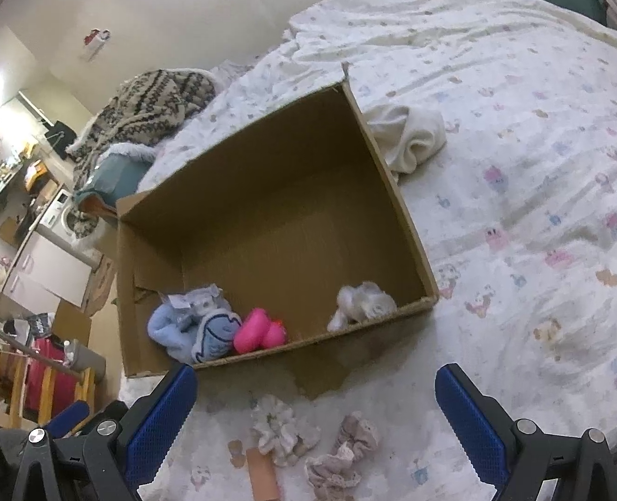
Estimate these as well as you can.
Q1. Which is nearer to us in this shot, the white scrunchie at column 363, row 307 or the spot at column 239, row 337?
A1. The closer one is the white scrunchie at column 363, row 307.

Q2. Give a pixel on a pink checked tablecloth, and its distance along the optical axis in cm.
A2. No pink checked tablecloth in view, so I can't say.

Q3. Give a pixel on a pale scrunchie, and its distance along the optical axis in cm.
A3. column 281, row 429, 19.0 cm

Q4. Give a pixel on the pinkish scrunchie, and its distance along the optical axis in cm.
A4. column 345, row 461, 14.2 cm

